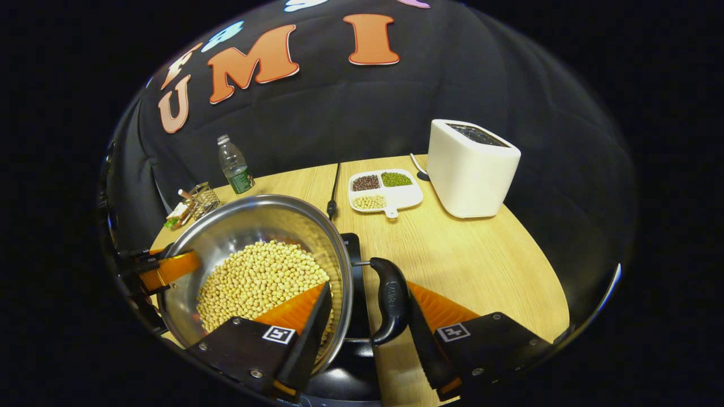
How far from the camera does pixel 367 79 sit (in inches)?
15.93

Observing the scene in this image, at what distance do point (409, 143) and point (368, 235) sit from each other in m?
0.442

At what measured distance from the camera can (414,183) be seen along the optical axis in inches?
15.07

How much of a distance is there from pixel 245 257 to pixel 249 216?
0.067 metres

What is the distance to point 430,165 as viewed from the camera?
383mm

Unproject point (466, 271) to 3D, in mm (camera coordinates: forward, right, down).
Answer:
(211, 142, 101)

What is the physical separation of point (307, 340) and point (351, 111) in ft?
1.931

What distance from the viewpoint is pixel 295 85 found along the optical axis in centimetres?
39.0

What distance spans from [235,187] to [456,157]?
0.475 meters

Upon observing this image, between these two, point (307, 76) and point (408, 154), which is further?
point (408, 154)

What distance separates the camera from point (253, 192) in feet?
1.321

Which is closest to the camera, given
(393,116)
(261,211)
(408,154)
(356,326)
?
(356,326)

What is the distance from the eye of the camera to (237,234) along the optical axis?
0.734 ft

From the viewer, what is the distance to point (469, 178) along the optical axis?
0.235 meters

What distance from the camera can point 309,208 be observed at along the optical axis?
0.609 feet

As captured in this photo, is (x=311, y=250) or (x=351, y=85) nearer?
(x=311, y=250)

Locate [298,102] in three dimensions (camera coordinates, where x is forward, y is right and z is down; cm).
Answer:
(43.9, -20.0, -36.2)

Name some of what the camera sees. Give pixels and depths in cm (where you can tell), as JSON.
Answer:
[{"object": "white toaster", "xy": [472, 167], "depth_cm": 22.1}, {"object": "steel pot", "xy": [243, 226], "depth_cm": 22.5}, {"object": "black induction cooktop", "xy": [355, 249], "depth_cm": 22.0}, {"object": "black cable", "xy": [335, 186]}]
